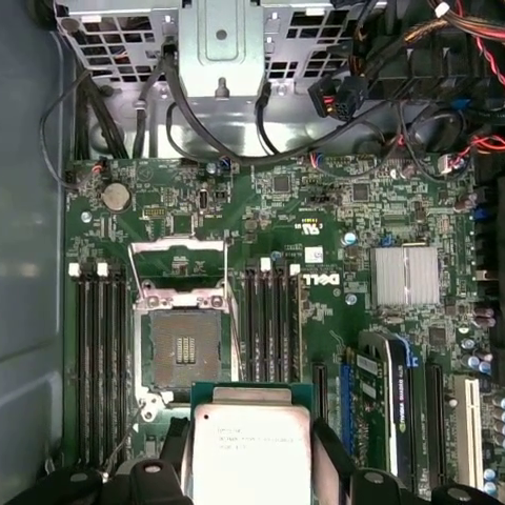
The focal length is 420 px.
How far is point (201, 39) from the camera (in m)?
0.233
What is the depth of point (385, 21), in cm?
23.4
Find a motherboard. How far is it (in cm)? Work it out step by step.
Location: (268, 297)
Edge pixels: (64, 326), (489, 326)
Size in pixels = 489 - 64 = 425 px
Real size ≈ 30.5 cm
Distance = focal length · real size / size in pixels = 420 · 30.5 / 425 = 30.1 cm
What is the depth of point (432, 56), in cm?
23.6
